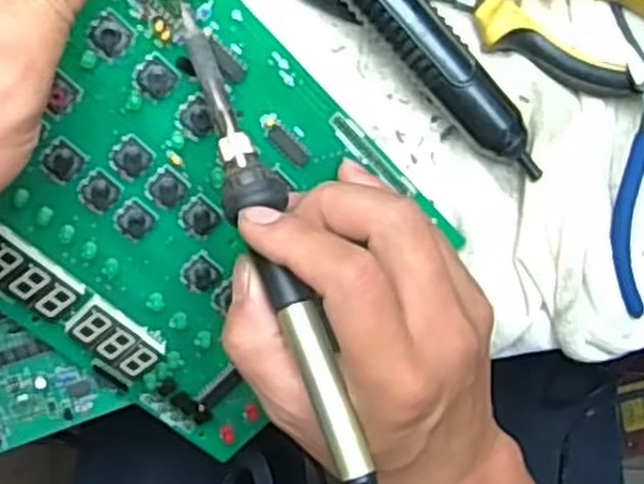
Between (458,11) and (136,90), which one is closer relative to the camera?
(136,90)

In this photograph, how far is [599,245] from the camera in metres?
0.384

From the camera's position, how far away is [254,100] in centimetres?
34.4

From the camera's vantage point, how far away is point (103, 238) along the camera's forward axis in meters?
0.355

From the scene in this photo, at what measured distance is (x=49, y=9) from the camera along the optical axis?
270mm

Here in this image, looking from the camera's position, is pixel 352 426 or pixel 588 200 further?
pixel 588 200

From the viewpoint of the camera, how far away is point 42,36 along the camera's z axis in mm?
266

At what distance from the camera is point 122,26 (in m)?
0.325

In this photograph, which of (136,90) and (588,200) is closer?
(136,90)

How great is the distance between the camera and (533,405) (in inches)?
20.69

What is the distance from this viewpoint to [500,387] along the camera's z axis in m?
0.529

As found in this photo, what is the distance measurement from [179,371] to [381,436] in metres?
0.127

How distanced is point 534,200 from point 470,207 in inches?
1.16

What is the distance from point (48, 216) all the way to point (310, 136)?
0.362 ft

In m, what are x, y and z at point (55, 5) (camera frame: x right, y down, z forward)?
(-0.081, -0.072, 0.272)

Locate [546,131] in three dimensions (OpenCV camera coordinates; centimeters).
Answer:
(10.2, -5.0, 38.3)

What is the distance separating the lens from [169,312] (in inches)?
14.69

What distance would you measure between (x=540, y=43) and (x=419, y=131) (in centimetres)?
6.5

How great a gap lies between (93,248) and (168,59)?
0.276 ft

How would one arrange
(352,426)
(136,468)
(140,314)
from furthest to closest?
(136,468)
(140,314)
(352,426)

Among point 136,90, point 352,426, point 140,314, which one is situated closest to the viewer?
point 352,426

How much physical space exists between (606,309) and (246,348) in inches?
7.29

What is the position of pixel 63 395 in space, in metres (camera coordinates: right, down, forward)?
(-0.116, 0.070, 0.383)
